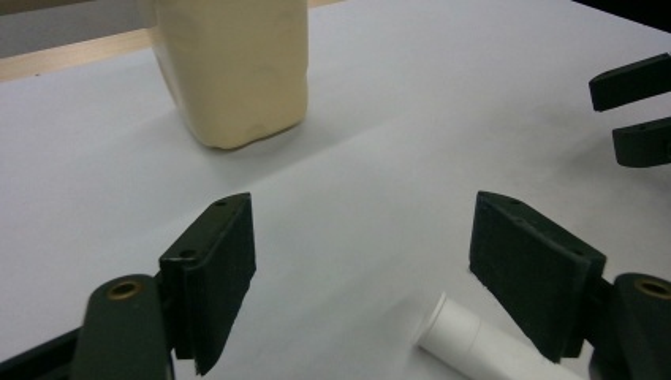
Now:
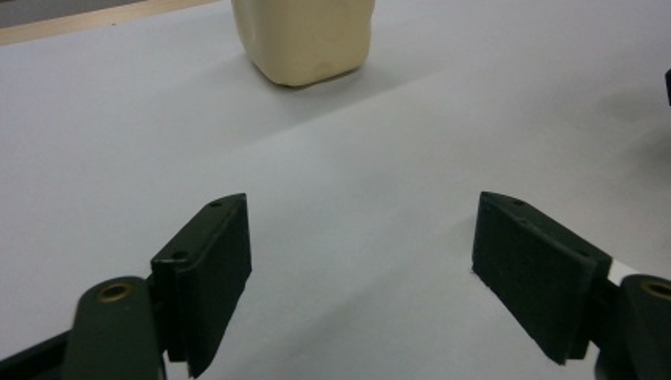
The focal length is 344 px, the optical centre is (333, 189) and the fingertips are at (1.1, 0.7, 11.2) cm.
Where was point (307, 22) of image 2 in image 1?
[233, 90]
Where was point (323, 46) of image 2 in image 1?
[254, 110]
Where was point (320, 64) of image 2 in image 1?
[253, 126]
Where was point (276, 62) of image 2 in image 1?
[205, 126]
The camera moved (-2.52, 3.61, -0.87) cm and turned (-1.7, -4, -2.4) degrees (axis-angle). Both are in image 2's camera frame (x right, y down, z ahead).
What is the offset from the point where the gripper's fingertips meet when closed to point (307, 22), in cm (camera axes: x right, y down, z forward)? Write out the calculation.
In image 1: (233, 90)
Lens distortion: small
Corrected for the turn = (233, 90) rotated by (1.7, 4, 2.4) degrees = (262, 77)
Shift in y = 77 − 22 = 55 px
Pixels from centre = 77 − 189 = -112 px
Depth = (focal length × move down − pixels from centre × move ahead) ÷ shift = (344 × 3.61 − (-112) × (-0.87)) ÷ 55 = (1241.84 − 97.44) ÷ 55 = 1144.4 ÷ 55 = 20.8 cm
Right of the camera = (x − centre x) × depth ÷ focal length = (307 − 333) × 20.8 ÷ 344 = -1.6 cm
Down from the camera = (y − centre y) × depth ÷ focal length = (22 − 189) × 20.8 ÷ 344 = -10.1 cm
Offset = (right, down, depth) − fingertips = (-1.6, -10.1, 20.8) − (1.1, 0.7, 11.2) = (-2.7, -10.8, 9.6) cm
If I closed now, would that point be between the fingertips? no
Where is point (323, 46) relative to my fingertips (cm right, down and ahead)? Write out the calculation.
In image 1: (254, 110)
Lens distortion: small
Corrected for the turn = (254, 110) rotated by (1.7, 4, 2.4) degrees = (282, 98)
Shift in y = 98 − 46 = 52 px
Pixels from centre = 98 − 189 = -91 px
Depth = (focal length × move down − pixels from centre × move ahead) ÷ shift = (344 × 3.61 − (-91) × (-0.87)) ÷ 52 = (1241.84 − 79.17) ÷ 52 = 1162.67 ÷ 52 = 22.4 cm
Right of the camera = (x − centre x) × depth ÷ focal length = (323 − 333) × 22.4 ÷ 344 = -0.7 cm
Down from the camera = (y − centre y) × depth ÷ focal length = (46 − 189) × 22.4 ÷ 344 = -9.3 cm
Offset = (right, down, depth) − fingertips = (-0.7, -9.3, 22.4) − (1.1, 0.7, 11.2) = (-1.8, -10.0, 11.2) cm
If I closed now, would that point be between the fingertips? no
